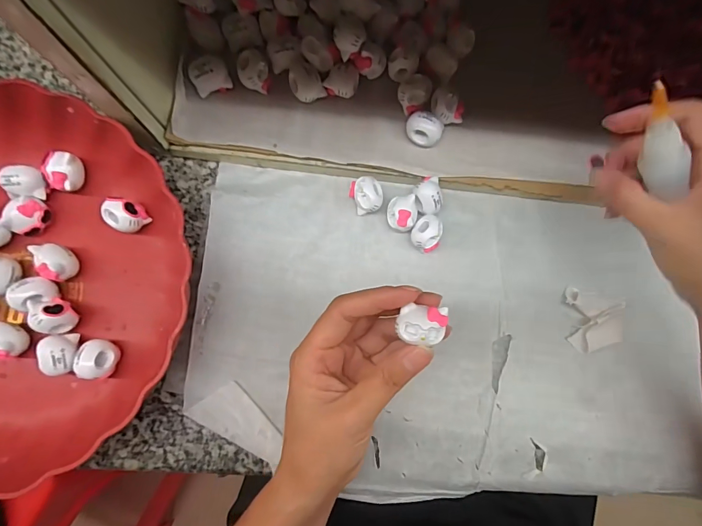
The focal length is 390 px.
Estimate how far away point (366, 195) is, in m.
0.275
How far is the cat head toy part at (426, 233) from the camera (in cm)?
28.5
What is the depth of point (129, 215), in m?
0.260
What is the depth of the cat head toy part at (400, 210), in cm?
28.5
